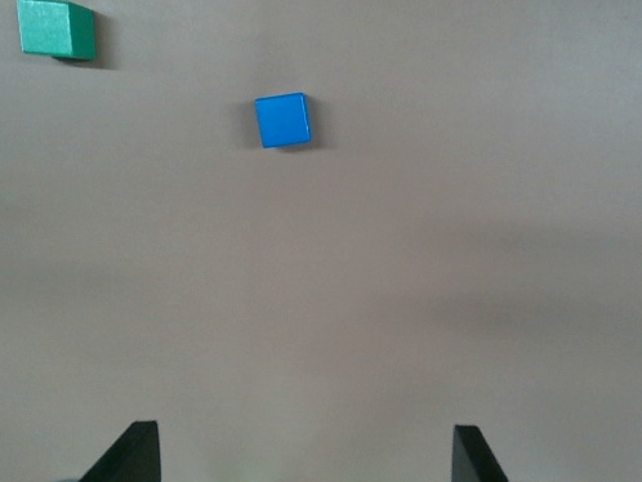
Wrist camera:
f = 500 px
1. Does reaching the blue block seen at x=282, y=116 mean moving the hand left or right?
left
